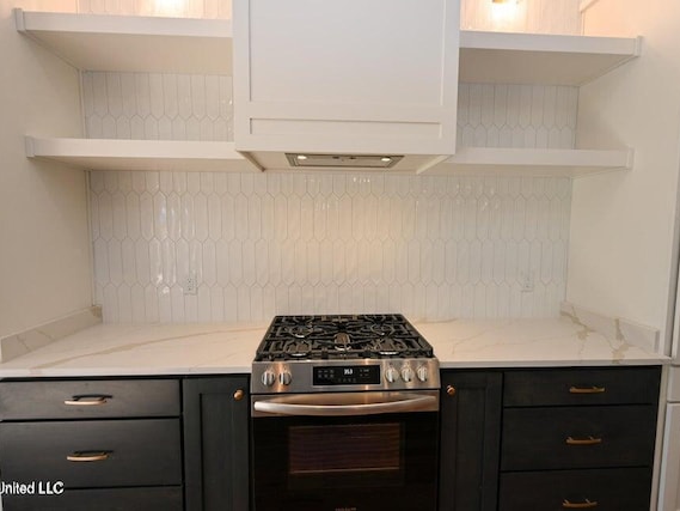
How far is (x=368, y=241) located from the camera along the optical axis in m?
1.94

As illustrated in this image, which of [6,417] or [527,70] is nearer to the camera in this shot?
[6,417]

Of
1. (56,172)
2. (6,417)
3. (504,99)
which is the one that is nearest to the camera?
(6,417)

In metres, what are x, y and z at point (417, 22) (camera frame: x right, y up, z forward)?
(0.27, 0.82, 1.31)

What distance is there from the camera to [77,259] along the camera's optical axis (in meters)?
1.74

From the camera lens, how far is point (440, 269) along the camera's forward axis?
1970 millimetres

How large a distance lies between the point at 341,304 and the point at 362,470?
0.80 meters

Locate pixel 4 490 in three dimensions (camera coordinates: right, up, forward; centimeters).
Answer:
(-116, -81, 130)

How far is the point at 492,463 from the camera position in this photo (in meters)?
1.41

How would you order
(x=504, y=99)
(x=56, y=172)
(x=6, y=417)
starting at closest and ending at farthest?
(x=6, y=417) → (x=56, y=172) → (x=504, y=99)

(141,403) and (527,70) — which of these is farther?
(527,70)

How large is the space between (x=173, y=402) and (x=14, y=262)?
78cm

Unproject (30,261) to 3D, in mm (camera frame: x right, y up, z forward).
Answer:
(-1195, -23, 1452)

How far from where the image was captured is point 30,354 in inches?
55.1

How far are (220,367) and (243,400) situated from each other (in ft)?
0.47

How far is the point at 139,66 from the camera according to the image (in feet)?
5.61

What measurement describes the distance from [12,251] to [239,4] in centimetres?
119

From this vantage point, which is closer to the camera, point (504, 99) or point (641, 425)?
point (641, 425)

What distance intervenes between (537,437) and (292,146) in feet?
4.61

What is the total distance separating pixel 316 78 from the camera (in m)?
1.32

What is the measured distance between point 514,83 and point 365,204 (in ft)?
3.17

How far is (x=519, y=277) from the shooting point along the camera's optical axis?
2.00m

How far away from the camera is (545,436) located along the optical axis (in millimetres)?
1404
